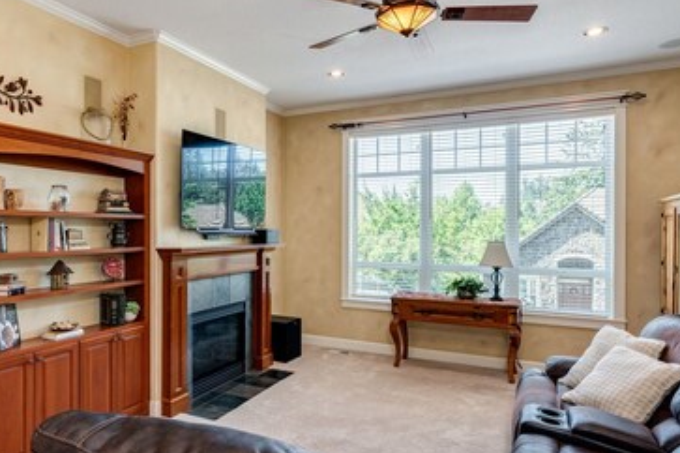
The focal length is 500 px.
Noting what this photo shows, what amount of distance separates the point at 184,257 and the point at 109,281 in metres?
0.64

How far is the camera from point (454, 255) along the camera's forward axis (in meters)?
5.75

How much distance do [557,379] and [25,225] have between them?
3.62 m

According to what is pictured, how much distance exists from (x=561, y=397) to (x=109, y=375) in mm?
2846

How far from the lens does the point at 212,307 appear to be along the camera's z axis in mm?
4394

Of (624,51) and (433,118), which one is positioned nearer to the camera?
(624,51)

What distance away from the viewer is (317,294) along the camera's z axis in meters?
6.26

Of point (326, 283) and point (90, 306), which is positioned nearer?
point (90, 306)

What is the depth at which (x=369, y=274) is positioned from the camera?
610 cm

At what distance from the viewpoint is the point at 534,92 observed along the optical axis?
18.0 feet

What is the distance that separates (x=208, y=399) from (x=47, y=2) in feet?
10.8

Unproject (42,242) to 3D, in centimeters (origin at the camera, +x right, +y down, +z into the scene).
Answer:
(-194, 10, 294)

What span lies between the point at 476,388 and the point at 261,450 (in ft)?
14.1

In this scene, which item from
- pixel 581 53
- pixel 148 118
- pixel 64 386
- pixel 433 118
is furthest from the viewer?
pixel 433 118

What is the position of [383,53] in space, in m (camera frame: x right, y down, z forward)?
(0.32, -1.48, 4.41)

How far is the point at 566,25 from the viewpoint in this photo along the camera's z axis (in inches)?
160

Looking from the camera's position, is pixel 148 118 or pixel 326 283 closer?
pixel 148 118

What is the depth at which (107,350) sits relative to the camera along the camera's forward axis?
3260 millimetres

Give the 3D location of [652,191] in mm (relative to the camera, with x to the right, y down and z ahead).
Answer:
(2816, -314, 5189)

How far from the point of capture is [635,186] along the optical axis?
5.22 metres

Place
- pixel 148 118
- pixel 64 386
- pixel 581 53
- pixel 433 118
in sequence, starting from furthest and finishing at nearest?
pixel 433 118 → pixel 581 53 → pixel 148 118 → pixel 64 386

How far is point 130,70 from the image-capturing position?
3.78 metres

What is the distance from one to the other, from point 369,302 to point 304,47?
3.06 meters
